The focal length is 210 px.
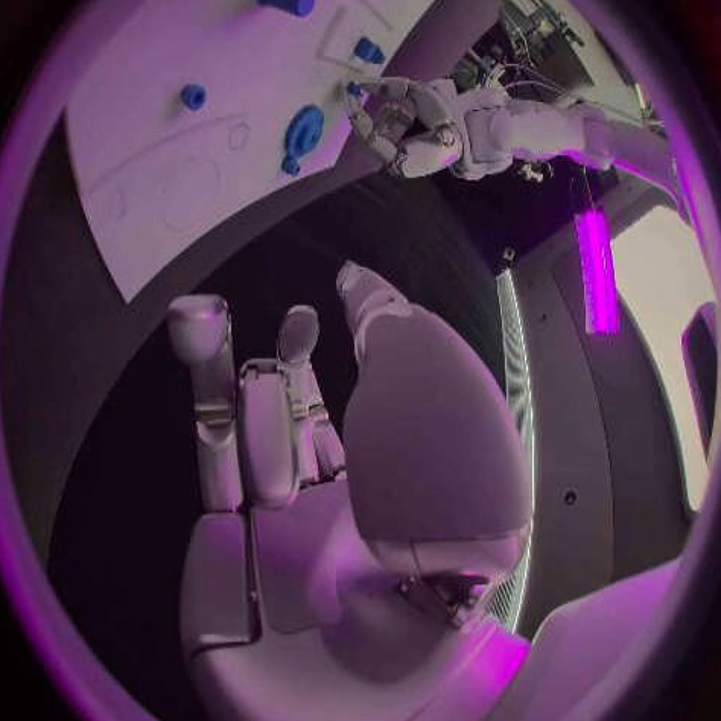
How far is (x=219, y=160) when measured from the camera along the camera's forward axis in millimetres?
127

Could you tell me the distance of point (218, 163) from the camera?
12.8cm

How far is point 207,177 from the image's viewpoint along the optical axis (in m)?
0.129

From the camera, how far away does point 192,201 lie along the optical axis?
13.1 centimetres

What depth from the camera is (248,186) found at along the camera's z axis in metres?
0.190

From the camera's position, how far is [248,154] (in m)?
0.152

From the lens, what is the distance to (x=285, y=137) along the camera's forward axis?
177mm

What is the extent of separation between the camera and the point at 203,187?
0.433 feet

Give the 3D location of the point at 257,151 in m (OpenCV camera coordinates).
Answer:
(-0.111, -0.183, 0.160)

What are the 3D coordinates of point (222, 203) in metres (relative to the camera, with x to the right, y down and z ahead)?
(-0.154, -0.142, 0.171)

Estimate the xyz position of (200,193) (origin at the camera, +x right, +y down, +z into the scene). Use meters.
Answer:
(-0.153, -0.128, 0.133)

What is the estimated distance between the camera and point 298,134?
0.182 metres
